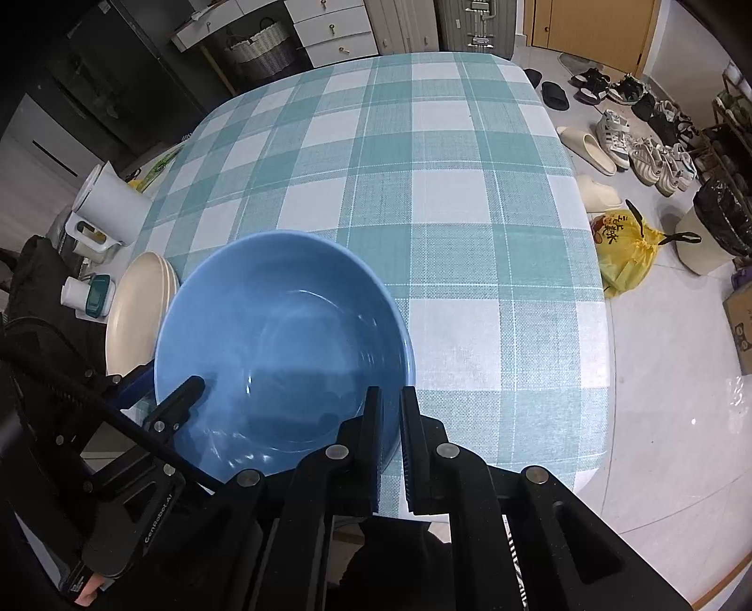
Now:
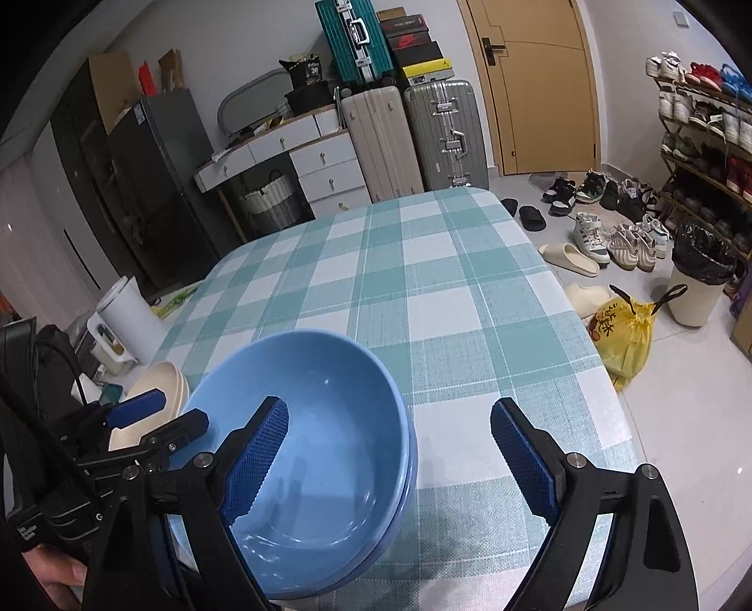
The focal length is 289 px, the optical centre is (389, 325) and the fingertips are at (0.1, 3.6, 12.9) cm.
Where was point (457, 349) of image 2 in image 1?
[461, 242]
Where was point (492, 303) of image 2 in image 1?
[506, 196]
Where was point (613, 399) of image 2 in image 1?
[603, 338]
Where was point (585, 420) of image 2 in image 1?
[573, 353]
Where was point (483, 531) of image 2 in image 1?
[461, 440]
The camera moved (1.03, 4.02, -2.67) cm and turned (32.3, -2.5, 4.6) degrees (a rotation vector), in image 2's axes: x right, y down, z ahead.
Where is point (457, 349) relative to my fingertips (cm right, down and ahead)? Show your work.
In image 1: (461, 242)
Lens distortion: too large to triangulate
Estimated depth ≈ 28.0 cm
Right of the camera = (x - centre x) · depth / focal length = (457 - 389) · 28.0 / 289 = 6.6 cm
Down from the camera = (y - centre y) · depth / focal length = (349 - 325) · 28.0 / 289 = 2.3 cm
From the fingertips = (right, down, depth) - fingertips = (6.6, 2.3, 28.0) - (0.1, 3.6, 12.9) = (6.5, -1.3, 15.1) cm
Between the fingers? no
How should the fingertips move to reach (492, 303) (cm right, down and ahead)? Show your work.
In image 1: (506, 196)
Lens distortion: too large to triangulate
Estimated depth ≈ 31.2 cm
Right of the camera ≈ 11.6 cm
Down from the camera ≈ -2.5 cm
From the fingertips = (right, down, depth) - fingertips = (11.6, -2.5, 31.2) - (0.1, 3.6, 12.9) = (11.5, -6.1, 18.3) cm
Between the fingers? no
